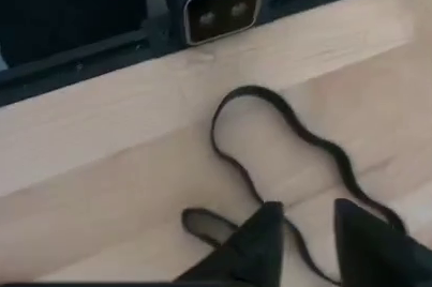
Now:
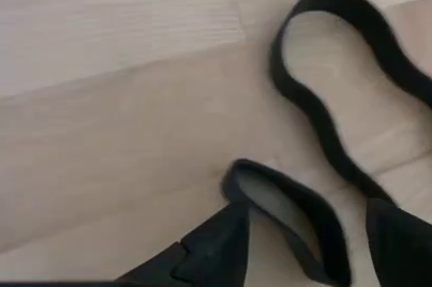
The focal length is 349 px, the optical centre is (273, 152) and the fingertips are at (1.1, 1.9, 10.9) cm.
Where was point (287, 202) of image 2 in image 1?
[226, 231]
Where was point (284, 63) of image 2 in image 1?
[215, 140]
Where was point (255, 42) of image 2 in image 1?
[199, 125]
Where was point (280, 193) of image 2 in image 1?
[224, 225]
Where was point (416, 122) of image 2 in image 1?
[319, 165]
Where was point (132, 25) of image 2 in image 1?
[119, 123]
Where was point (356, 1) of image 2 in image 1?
[267, 92]
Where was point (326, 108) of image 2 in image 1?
[243, 166]
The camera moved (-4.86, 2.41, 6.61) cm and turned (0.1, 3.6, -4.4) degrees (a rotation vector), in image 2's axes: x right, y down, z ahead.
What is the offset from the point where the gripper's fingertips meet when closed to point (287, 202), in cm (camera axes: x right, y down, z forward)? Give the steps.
Same point in image 1: (226, 231)
Lens distortion: small
Corrected for the turn = (226, 231) rotated by (-0.1, -3.6, 4.4) degrees = (197, 228)
Disparity in x = 197 − 287 = -90 px
Pixels from centre = 197 − 273 = -76 px
Depth = (focal length × move right − pixels from centre × move ahead) / disparity = (349 × (-4.86) − (-76) × 6.61) / (-90) = (-1696.14 − (-502.36)) / (-90) = -1193.78 / (-90) = 13.3 cm
Right of the camera = (x − centre x) × depth / focal length = (287 − 273) × 13.3 / 349 = 0.5 cm
Down from the camera = (y − centre y) × depth / focal length = (202 − 152) × 13.3 / 349 = 1.9 cm
From the fingertips = (right, down, depth) − fingertips = (0.5, 1.9, 13.3) − (1.1, 1.9, 10.9) = (-0.6, 0.0, 2.4) cm
Would closing now pinch that exact spot? no
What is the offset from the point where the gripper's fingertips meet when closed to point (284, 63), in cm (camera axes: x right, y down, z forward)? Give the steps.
Same point in image 1: (215, 140)
Lens distortion: small
Corrected for the turn = (215, 140) rotated by (-0.1, -3.6, 4.4) degrees = (193, 135)
Disparity in x = 193 − 284 = -91 px
Pixels from centre = 193 − 273 = -80 px
Depth = (focal length × move right − pixels from centre × move ahead) / disparity = (349 × (-4.86) − (-80) × 6.61) / (-91) = (-1696.14 − (-528.8)) / (-91) = -1167.34 / (-91) = 12.8 cm
Right of the camera = (x − centre x) × depth / focal length = (284 − 273) × 12.8 / 349 = 0.4 cm
Down from the camera = (y − centre y) × depth / focal length = (63 − 152) × 12.8 / 349 = -3.3 cm
From the fingertips = (right, down, depth) − fingertips = (0.4, -3.3, 12.8) − (1.1, 1.9, 10.9) = (-0.7, -5.2, 1.9) cm
Would closing now pinch that exact spot? no
